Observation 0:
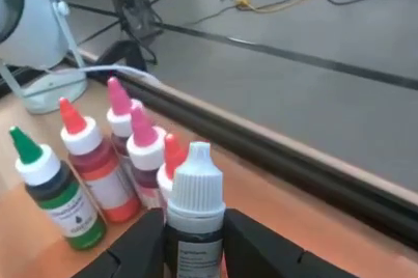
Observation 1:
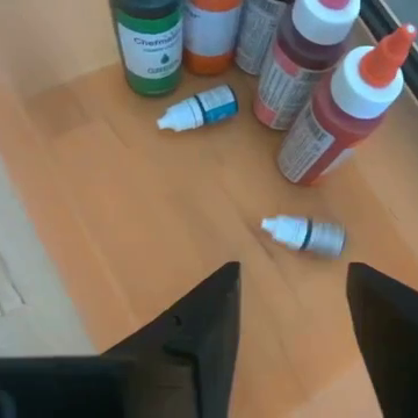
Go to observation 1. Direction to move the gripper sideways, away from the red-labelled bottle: left.
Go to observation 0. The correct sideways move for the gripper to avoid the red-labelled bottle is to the right.
